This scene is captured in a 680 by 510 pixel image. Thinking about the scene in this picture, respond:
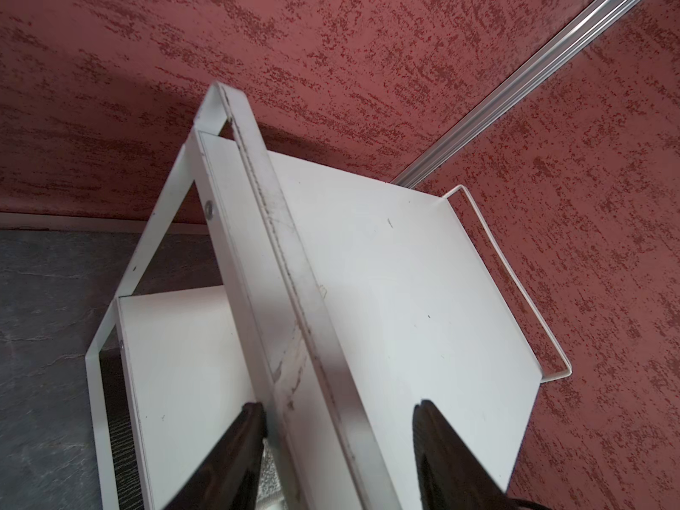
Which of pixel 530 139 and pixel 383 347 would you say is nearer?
pixel 383 347

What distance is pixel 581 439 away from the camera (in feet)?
1.584

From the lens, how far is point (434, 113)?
0.518 meters

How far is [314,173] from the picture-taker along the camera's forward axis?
17.1 cm

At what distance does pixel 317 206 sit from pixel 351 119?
0.340 m

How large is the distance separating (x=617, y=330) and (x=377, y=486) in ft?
1.867

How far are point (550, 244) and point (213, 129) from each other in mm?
572

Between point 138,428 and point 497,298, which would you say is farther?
point 497,298

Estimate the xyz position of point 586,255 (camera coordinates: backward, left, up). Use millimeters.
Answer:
(-473, -408, 0)

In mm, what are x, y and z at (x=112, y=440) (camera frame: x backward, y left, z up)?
(-304, 242, -184)

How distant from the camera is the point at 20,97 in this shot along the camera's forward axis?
259mm

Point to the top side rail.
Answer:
(287, 273)

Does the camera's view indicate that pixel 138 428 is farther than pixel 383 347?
Yes

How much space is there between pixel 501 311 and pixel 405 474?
0.226 metres

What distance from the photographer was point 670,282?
413mm

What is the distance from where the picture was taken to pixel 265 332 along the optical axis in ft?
0.327

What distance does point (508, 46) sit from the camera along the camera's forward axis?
1.455ft

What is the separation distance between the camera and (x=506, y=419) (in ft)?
0.639
